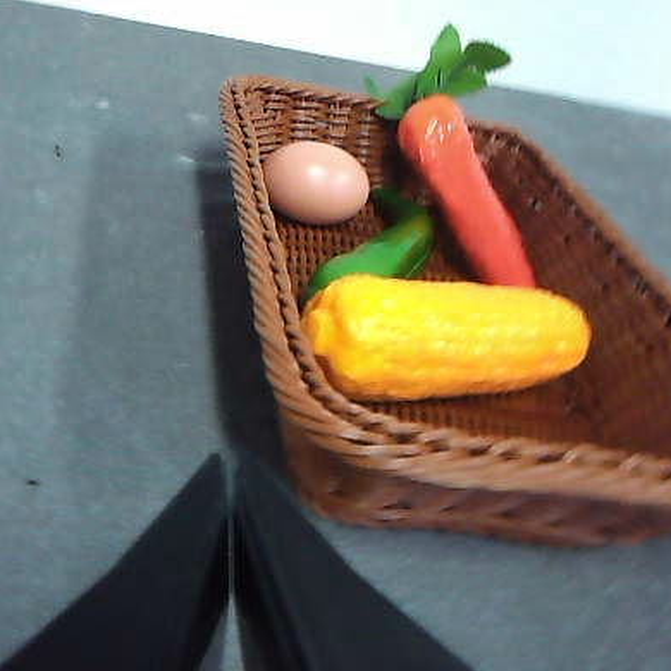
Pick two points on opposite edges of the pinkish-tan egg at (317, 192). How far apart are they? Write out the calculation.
Physical size ≈ 4.4 cm
Opposite edges: (317, 141), (317, 224)
Size in the image = 224 - 141 = 83 px
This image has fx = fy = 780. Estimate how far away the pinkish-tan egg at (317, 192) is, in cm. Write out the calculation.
Distance from the camera = focal length · physical size / size in the image = 780 · 4.4 / 83 = 41.3 cm
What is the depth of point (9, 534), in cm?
24.2
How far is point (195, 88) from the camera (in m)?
0.598
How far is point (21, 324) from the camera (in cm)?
32.6
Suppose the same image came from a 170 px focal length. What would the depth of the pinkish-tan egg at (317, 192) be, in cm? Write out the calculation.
Distance from the camera = focal length · physical size / size in the image = 170 · 4.4 / 83 = 9.0 cm
